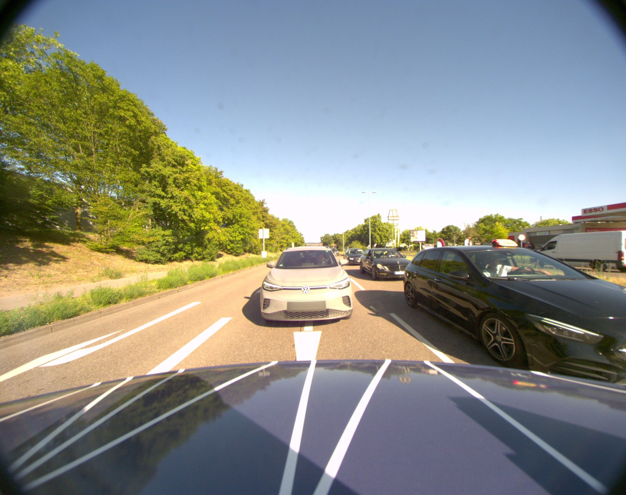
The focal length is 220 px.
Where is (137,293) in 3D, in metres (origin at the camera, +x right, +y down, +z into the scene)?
(-5.49, 1.35, 6.82)

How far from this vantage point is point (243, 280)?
12.3m

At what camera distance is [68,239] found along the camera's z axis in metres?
13.1

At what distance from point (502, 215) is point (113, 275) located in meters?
87.3

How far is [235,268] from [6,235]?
420 inches

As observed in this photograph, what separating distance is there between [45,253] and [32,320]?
9695 millimetres

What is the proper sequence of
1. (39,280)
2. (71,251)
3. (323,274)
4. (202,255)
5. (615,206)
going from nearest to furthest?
(323,274)
(39,280)
(71,251)
(202,255)
(615,206)

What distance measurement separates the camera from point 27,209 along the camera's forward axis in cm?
992

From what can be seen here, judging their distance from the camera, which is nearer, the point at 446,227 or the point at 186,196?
the point at 186,196

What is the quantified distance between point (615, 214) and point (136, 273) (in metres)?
50.8

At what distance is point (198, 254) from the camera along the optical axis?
19.3 m

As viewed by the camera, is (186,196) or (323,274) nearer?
(323,274)

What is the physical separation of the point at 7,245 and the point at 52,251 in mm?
1377

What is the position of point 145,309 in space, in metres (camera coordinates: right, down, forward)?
(-5.12, 1.82, 6.69)

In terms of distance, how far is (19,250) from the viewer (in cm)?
989

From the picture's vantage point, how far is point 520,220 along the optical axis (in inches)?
2414

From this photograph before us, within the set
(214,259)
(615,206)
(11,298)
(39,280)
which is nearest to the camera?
(11,298)

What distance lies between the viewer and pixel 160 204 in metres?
13.4

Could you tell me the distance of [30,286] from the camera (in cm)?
800

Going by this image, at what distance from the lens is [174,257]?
16.0 m

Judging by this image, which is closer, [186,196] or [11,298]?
[11,298]

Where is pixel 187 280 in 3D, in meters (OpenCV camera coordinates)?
(-5.63, 1.35, 9.78)

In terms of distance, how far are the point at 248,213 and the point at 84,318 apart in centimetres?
2447
